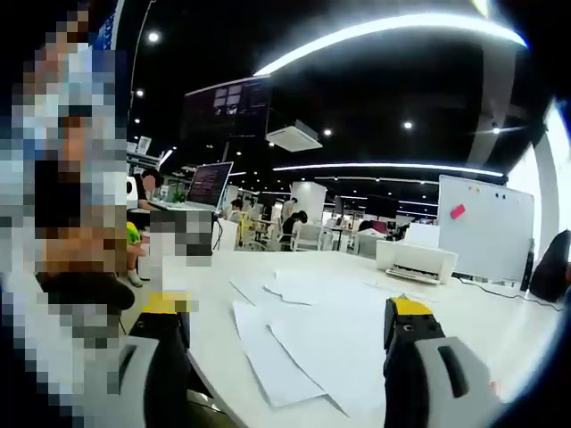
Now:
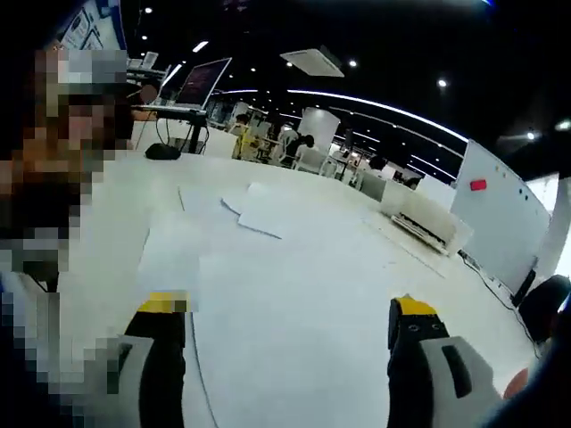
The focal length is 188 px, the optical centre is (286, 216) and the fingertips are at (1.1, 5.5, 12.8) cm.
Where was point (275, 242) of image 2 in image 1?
[311, 309]
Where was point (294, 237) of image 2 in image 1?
[322, 302]
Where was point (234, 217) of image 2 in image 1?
[278, 297]
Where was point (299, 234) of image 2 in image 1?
[322, 299]
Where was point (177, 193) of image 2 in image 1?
[232, 287]
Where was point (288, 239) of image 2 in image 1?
[318, 305]
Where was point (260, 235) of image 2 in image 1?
[300, 306]
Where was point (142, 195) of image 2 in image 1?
[210, 290]
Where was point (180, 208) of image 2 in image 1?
[242, 297]
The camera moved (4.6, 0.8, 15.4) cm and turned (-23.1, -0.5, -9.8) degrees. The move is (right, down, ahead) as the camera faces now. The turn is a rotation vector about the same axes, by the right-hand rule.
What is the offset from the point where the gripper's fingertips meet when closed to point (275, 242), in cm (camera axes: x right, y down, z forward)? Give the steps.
Match in image 1: (311, 309)
Lens distortion: small
Corrected for the turn = (311, 309) rotated by (23.1, 0.5, 9.8) degrees = (302, 230)
Shift in x = 302 - 275 = 27 px
Pixels from centre = 302 - 286 = 16 px
Depth = (focal length × move right - pixels from centre × move ahead) / shift = (188 × 4.6 - 16 × 15.4) / 27 = (864.8 - 246.4) / 27 = 618.4 / 27 = 22.9 cm
Right of the camera = (x - centre x) × depth / focal length = (275 - 286) × 22.9 / 188 = -1.3 cm
Down from the camera = (y - centre y) × depth / focal length = (242 - 216) × 22.9 / 188 = 3.2 cm
From the fingertips = (right, down, depth) - fingertips = (-1.3, 3.2, 22.9) - (1.1, 5.5, 12.8) = (-2.4, -2.3, 10.1) cm
Between the fingers? no
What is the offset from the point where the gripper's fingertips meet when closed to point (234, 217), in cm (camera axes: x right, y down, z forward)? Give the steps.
Match in image 1: (278, 297)
Lens distortion: small
Corrected for the turn = (278, 297) rotated by (23.1, 0.5, 9.8) degrees = (274, 215)
Shift in x = 274 - 234 = 40 px
Pixels from centre = 274 - 286 = -12 px
Depth = (focal length × move right - pixels from centre × move ahead) / shift = (188 × 4.6 - (-12) × 15.4) / 40 = (864.8 - (-184.8)) / 40 = 1049.6 / 40 = 26.2 cm
Right of the camera ≈ -7.5 cm
Down from the camera ≈ 0.1 cm
From the fingertips = (right, down, depth) - fingertips = (-7.5, 0.1, 26.2) - (1.1, 5.5, 12.8) = (-8.6, -5.4, 13.4) cm
Between the fingers? no
